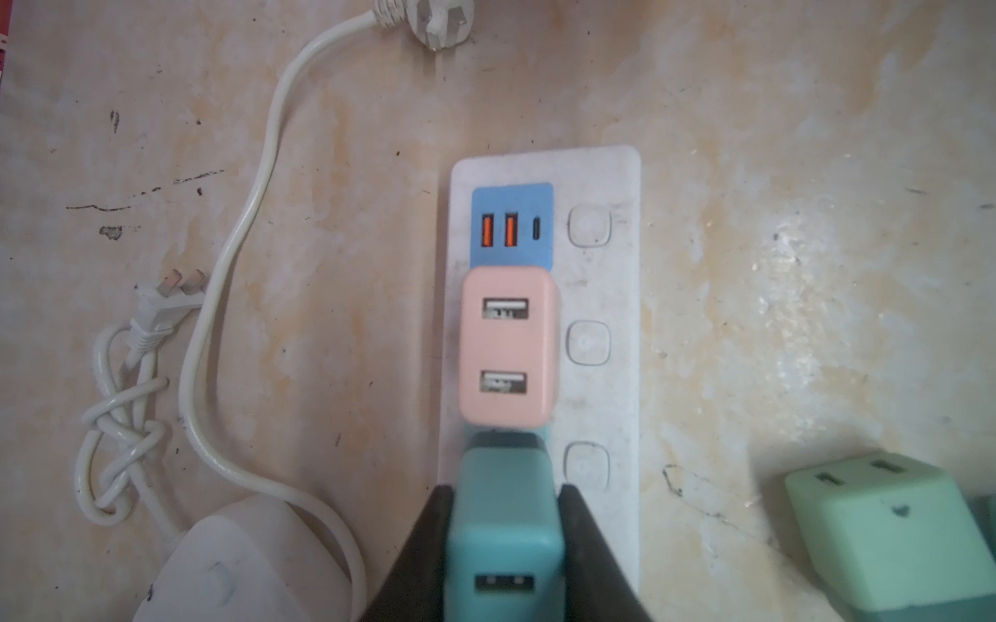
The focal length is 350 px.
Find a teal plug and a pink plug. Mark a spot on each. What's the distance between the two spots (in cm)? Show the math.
Teal plug: pixel (504, 537), depth ≈ 7.1 cm
Pink plug: pixel (507, 348), depth ≈ 9.1 cm
Offset across the image ≈ 3.4 cm
Depth offset = 9.1 - 7.1 = 2.0 cm
Distance = sqrt(offset across the image^2 + depth offset^2) = sqrt(3.4^2 + 2.0^2) = 3.9 cm
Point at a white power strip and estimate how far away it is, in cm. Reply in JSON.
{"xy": [597, 281], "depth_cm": 13.2}
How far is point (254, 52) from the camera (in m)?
0.221
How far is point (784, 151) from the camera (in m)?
0.147
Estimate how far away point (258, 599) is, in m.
0.156
